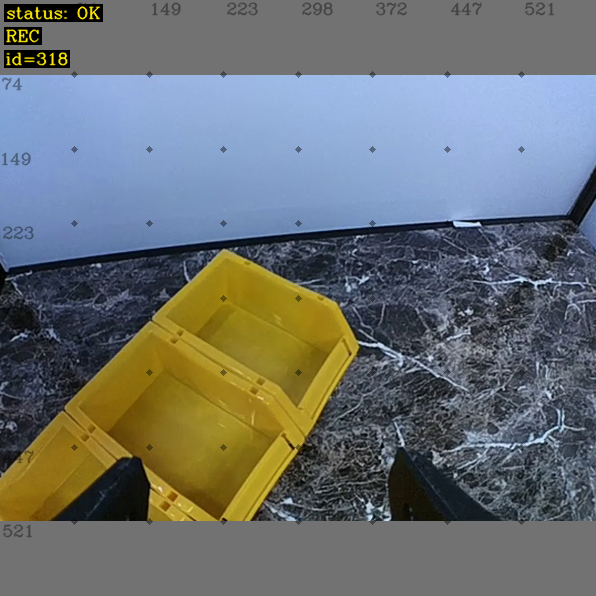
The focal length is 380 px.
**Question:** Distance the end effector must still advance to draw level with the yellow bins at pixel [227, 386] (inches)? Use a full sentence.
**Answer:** Only counting the approach direction, the yellow bins at pixel [227, 386] are forward of the fingertip plane by 8 in.

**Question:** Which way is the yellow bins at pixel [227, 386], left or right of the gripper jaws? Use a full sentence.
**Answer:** The side of the gripper that the yellow bins at pixel [227, 386] is on is the left.

